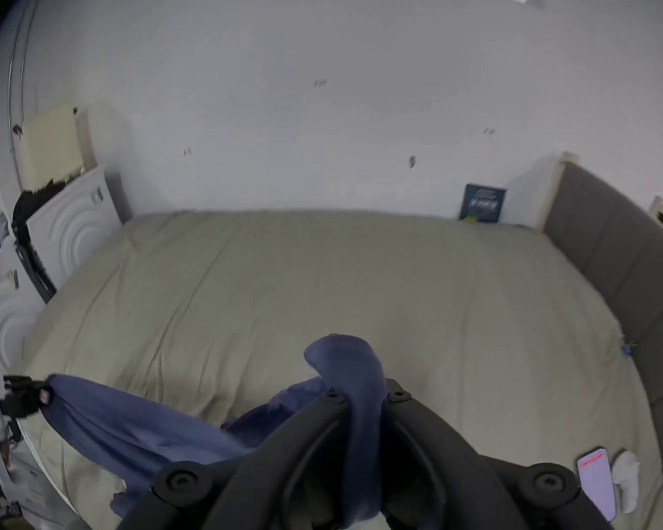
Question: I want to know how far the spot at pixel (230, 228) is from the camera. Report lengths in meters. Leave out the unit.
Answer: 0.880

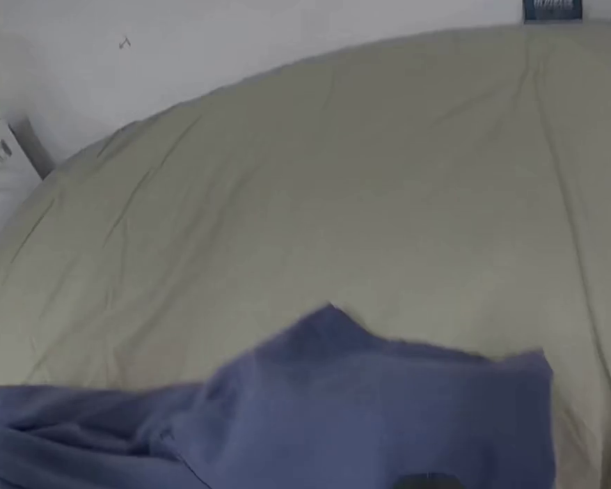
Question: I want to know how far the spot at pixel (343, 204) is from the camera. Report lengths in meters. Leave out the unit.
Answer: 0.397

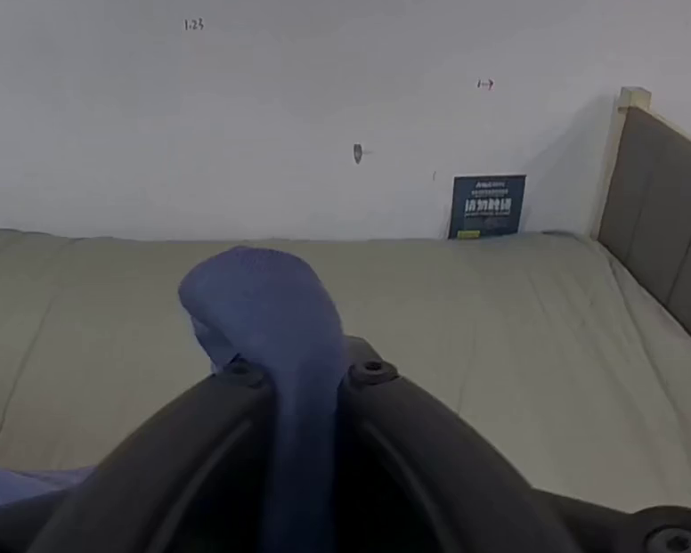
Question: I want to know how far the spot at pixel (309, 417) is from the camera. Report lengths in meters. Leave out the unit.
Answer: 0.104

